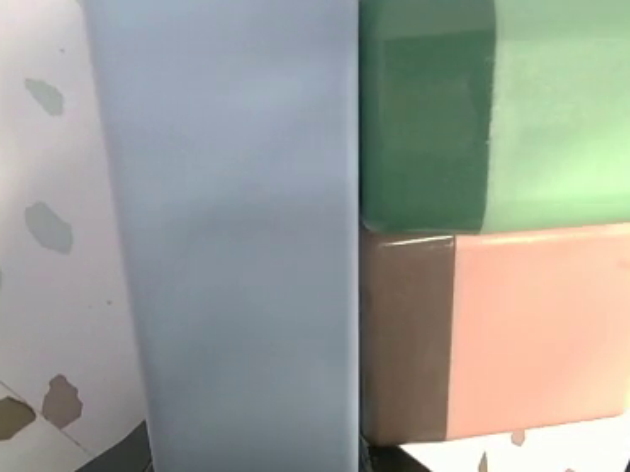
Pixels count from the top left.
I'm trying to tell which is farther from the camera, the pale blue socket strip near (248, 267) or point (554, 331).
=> point (554, 331)
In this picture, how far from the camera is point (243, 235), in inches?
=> 3.0
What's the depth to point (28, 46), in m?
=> 0.132
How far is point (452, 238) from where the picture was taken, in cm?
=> 9.0
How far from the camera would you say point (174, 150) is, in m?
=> 0.072
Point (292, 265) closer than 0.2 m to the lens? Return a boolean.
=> true
